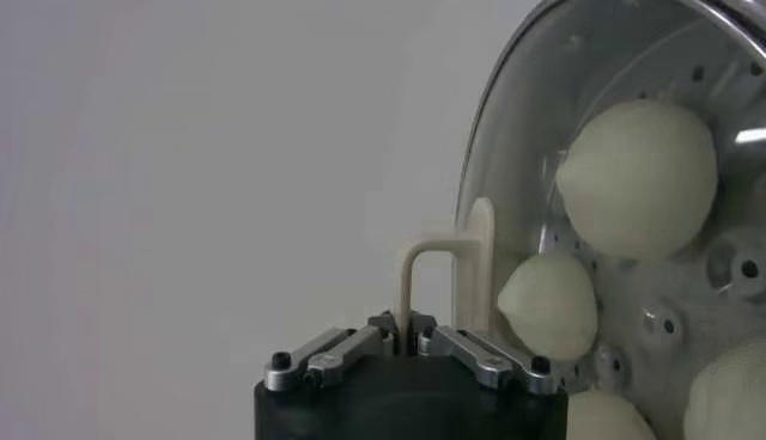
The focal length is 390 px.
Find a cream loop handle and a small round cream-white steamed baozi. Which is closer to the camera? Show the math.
Cream loop handle: pixel (421, 277), depth ~ 53.7 cm
Small round cream-white steamed baozi: pixel (637, 177), depth ~ 17.2 cm
Comparison: 17.2 < 53.7
Closer to the camera: small round cream-white steamed baozi
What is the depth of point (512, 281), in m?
0.284
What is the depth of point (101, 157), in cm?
49.0
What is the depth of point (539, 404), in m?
0.141
